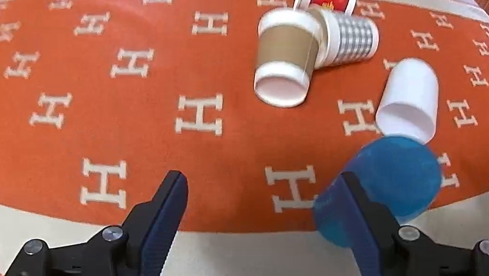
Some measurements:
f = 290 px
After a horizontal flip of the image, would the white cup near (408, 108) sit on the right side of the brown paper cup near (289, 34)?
no
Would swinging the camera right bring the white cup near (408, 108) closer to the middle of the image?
yes
